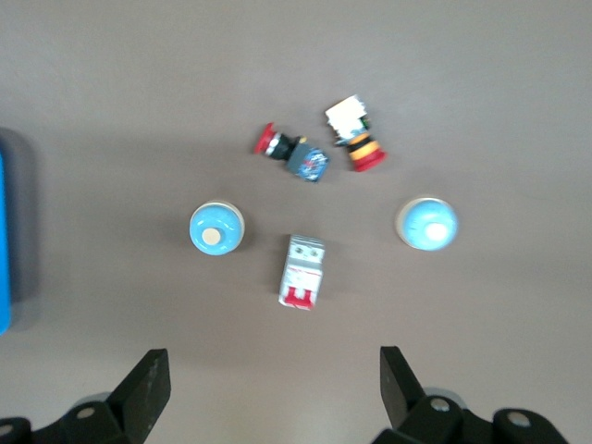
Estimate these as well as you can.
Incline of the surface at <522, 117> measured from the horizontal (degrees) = 0
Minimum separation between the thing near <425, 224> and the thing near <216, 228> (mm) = 180
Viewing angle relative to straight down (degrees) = 16
